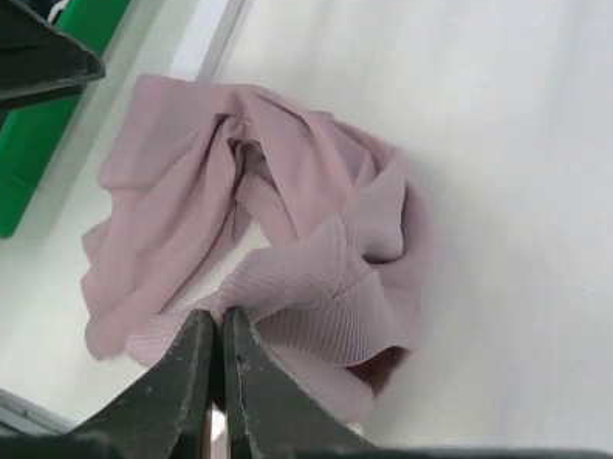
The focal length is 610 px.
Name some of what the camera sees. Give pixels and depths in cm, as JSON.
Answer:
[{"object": "white table", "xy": [545, 175], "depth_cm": 37.6}]

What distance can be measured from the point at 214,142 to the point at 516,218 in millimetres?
200

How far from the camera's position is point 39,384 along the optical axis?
1.432ft

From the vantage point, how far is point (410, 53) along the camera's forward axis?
439 millimetres

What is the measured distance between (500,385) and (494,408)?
0.01 m

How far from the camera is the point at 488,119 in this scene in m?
0.40

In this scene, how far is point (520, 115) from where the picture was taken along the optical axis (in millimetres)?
395

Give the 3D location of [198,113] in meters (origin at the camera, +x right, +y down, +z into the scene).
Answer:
(-0.080, -0.085, 0.442)

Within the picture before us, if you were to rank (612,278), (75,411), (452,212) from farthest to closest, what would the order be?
(75,411)
(452,212)
(612,278)

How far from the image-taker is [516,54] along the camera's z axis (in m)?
0.41

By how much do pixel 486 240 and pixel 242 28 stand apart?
10.59 inches

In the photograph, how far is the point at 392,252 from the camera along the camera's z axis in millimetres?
355

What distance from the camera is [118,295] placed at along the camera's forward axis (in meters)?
0.42

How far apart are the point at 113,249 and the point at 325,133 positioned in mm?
177

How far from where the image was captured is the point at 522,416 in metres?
0.33

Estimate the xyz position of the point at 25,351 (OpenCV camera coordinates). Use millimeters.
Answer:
(-220, 96, 452)

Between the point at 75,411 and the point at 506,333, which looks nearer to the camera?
the point at 506,333

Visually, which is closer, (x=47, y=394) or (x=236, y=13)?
(x=47, y=394)
